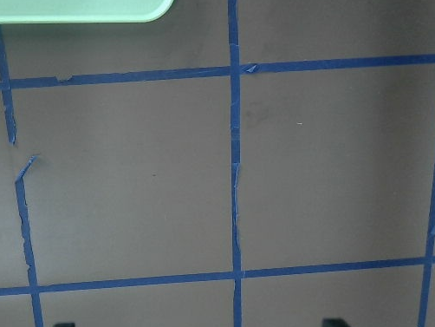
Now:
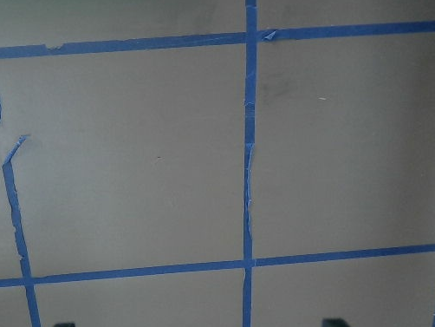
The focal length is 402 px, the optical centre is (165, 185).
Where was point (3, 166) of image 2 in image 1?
[15, 182]
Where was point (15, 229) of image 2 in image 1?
[24, 240]
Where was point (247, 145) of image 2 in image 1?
[233, 164]
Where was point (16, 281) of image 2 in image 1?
[23, 289]
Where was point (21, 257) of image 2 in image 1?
[28, 266]
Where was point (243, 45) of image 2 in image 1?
[228, 77]
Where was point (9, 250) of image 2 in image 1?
[18, 259]
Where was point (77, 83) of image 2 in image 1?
[83, 110]
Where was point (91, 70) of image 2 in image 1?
[95, 98]
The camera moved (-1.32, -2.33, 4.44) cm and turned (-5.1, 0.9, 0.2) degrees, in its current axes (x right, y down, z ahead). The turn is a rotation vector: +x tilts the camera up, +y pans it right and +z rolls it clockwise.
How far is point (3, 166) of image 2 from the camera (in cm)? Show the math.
Match in image 1: (15, 182)
Lens distortion: small
With the camera's turn undone = (15, 182) rotated by (5.1, -0.9, -0.2) degrees = (7, 147)
Parallax in y = 147 − 166 = -19 px
Pixels from centre = 147 − 185 = -38 px
Depth = (focal length × move down − pixels from centre × move ahead) ÷ parallax = (402 × (-2.33) − (-38) × 4.44) ÷ (-19) = (-936.66 − (-168.72)) ÷ (-19) = -767.94 ÷ (-19) = 40.4 cm
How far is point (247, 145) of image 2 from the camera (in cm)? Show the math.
Match in image 1: (233, 164)
Lens distortion: small
With the camera's turn undone = (233, 164) rotated by (5.1, -0.9, -0.2) degrees = (227, 128)
Parallax in x = 227 − 247 = -20 px
Pixels from centre = 227 − 165 = 62 px
Depth = (focal length × move right − pixels from centre × move ahead) ÷ parallax = (402 × (-1.32) − 62 × 4.44) ÷ (-20) = (-530.64 − 275.28) ÷ (-20) = -805.92 ÷ (-20) = 40.3 cm
